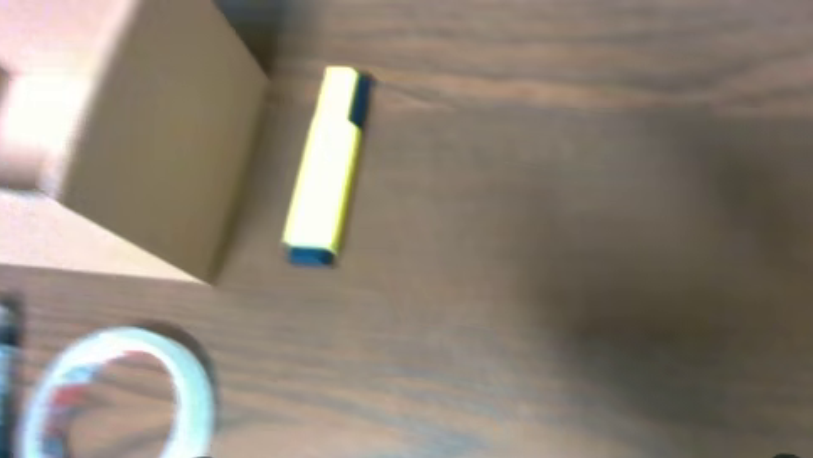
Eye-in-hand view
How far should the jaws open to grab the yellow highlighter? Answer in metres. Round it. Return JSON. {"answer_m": 0.03}
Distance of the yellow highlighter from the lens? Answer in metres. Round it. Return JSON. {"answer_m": 0.29}
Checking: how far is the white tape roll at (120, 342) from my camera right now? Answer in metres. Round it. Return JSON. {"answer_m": 0.28}
